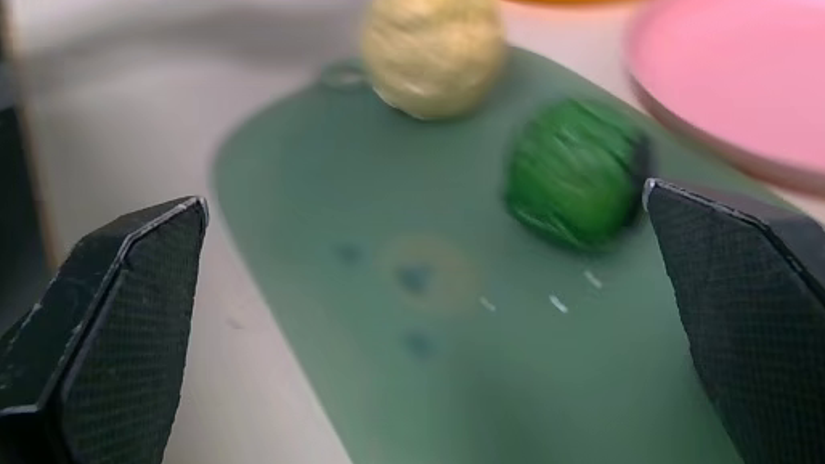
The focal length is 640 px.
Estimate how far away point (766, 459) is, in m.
0.071
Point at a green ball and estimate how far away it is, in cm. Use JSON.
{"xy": [581, 158], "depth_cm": 22.6}
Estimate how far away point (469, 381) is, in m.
0.220
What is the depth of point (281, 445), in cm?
21.2
